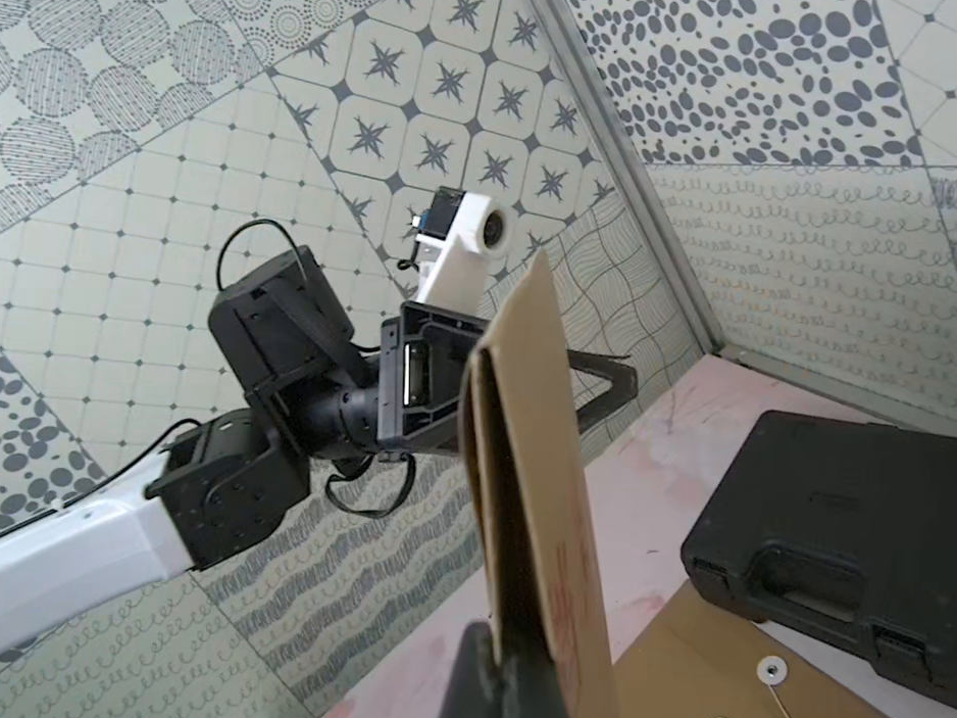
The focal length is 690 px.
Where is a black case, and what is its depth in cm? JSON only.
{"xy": [863, 532], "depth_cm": 54.7}
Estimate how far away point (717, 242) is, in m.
0.85
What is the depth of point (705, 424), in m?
0.84
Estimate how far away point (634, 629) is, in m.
0.66
